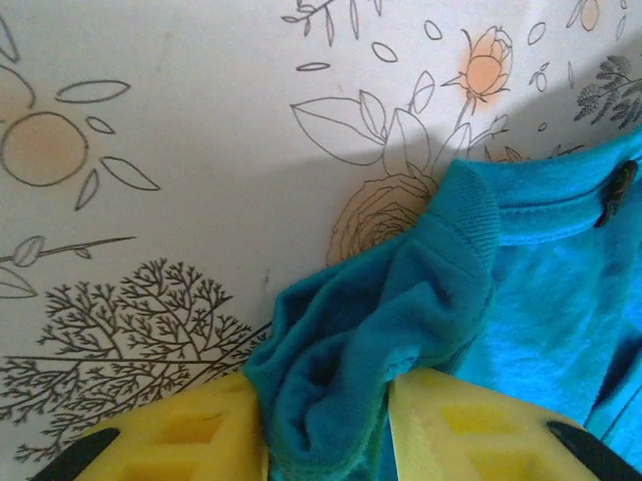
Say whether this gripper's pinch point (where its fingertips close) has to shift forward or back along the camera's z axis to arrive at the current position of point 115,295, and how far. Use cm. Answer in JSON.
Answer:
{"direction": "back", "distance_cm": 1.9}

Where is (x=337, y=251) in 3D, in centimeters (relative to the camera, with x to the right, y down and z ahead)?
(0.3, 0.2, 9.6)

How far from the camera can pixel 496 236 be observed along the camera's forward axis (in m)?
0.090

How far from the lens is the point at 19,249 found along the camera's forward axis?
0.215ft

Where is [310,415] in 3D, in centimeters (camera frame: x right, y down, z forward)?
(-0.3, 3.6, 7.9)

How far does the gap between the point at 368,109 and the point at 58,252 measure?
0.229ft

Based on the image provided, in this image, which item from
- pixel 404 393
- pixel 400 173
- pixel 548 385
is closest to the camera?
pixel 404 393

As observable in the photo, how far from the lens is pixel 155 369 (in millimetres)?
82

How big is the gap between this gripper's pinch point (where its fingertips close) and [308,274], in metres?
0.027

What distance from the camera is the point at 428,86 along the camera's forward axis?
0.321 ft

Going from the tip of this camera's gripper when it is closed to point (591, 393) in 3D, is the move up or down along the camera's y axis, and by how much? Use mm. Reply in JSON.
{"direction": "down", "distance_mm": 19}

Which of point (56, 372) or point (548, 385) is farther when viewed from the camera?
point (548, 385)

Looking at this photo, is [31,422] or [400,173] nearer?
[31,422]

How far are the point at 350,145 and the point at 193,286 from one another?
0.047 metres

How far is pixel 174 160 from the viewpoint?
7.4 cm

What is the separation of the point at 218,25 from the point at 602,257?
13.1 cm

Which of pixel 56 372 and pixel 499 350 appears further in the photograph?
pixel 499 350

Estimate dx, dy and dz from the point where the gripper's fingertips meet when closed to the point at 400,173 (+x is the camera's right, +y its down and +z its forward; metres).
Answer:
(0.018, -0.052, 0.006)

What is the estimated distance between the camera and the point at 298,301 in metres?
0.092

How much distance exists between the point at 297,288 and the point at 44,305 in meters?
0.049

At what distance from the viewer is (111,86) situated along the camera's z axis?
2.62 inches

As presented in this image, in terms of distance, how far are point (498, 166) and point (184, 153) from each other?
3.05 inches

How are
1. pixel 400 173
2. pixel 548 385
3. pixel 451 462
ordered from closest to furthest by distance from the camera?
1. pixel 451 462
2. pixel 400 173
3. pixel 548 385

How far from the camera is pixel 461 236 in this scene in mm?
89

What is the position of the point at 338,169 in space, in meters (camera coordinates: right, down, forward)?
(0.003, -0.017, 0.091)

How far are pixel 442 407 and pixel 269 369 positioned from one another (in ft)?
0.119

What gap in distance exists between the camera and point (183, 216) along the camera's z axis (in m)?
0.077
